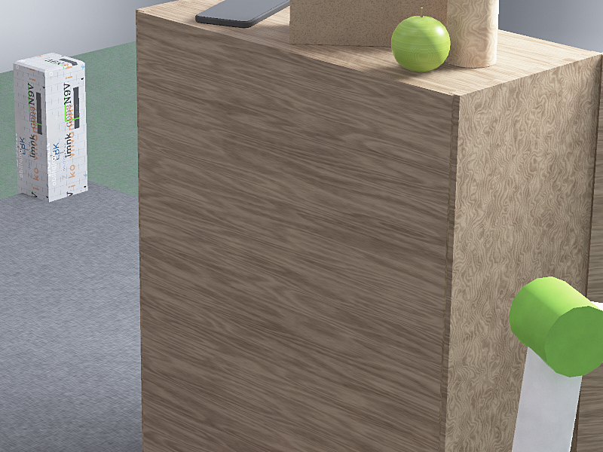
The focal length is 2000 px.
Query: Give me the depth of the spot at pixel <380, 398>. Use feet.
Result: 7.4
Query: Give me the depth of the spot at pixel <398, 379>. Use feet.
Result: 7.3
Query: Give me the depth of the spot at pixel <129, 98>. Use feet.
Result: 24.2
